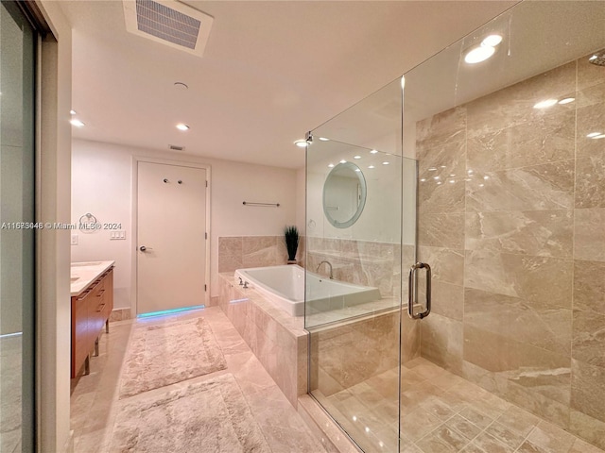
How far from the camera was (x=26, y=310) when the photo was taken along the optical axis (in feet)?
3.34

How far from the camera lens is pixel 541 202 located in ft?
5.05

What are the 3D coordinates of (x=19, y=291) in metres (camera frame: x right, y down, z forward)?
(-1.16, 0.27, 0.97)

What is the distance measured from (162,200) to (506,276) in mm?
3845

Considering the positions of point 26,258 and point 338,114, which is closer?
point 26,258

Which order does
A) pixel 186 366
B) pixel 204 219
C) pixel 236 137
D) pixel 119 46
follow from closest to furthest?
1. pixel 119 46
2. pixel 186 366
3. pixel 236 137
4. pixel 204 219

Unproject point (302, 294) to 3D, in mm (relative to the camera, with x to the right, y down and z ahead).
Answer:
(7, 974, 3355)

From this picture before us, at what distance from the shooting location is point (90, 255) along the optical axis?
290 cm

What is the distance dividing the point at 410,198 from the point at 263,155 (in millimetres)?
2174

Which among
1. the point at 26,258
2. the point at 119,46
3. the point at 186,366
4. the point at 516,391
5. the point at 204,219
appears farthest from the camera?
the point at 204,219

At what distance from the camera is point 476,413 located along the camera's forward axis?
158 centimetres

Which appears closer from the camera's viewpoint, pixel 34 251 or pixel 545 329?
pixel 34 251

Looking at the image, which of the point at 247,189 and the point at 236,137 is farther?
the point at 247,189

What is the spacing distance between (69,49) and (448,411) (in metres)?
3.13

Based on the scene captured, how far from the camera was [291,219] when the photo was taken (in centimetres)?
429

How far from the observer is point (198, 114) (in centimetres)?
220

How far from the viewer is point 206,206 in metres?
3.57

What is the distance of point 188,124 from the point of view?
2.41 m

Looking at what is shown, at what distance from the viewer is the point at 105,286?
2.35 m

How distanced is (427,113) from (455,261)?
1.32 m

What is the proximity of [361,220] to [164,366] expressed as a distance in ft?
7.50

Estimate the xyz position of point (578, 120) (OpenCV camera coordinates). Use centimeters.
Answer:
(162, -63, 139)

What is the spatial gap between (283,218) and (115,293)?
8.44ft
